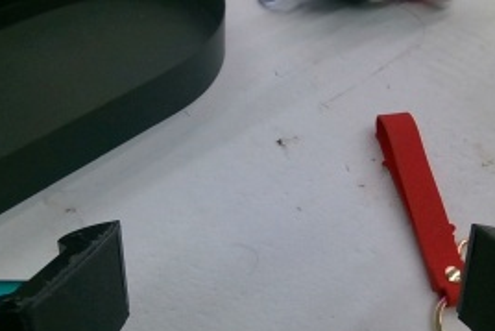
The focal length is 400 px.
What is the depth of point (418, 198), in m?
0.196
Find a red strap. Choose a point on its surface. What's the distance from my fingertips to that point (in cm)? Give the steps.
Where the fingertips would meet: at (287, 248), depth ≈ 11.4 cm
Red strap: at (407, 161), depth ≈ 20.4 cm
Forward = object depth - fingertip depth = 20.4 - 11.4 = 9.0 cm
Right of the fingertips ≈ 6.9 cm
Down from the fingertips ≈ -3.8 cm
Distance = √(forward² + right² + down²) = √(9.0² + 6.9² + (-3.8)²) = 12.0 cm
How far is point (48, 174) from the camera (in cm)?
19.7
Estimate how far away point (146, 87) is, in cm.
20.4
